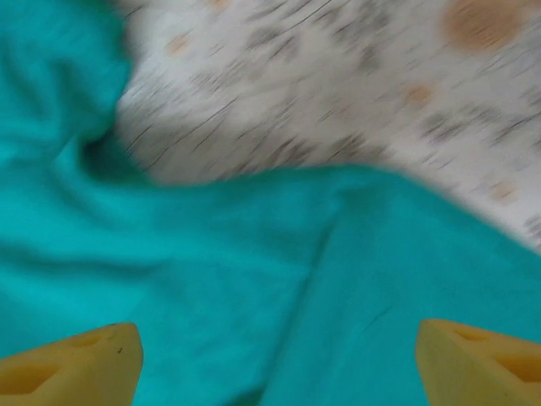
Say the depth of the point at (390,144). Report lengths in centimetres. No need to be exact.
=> 19 cm
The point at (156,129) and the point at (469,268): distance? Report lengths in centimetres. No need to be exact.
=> 19 cm
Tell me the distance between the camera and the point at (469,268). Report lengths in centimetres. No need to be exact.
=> 18 cm
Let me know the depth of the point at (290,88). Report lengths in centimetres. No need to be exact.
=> 21 cm
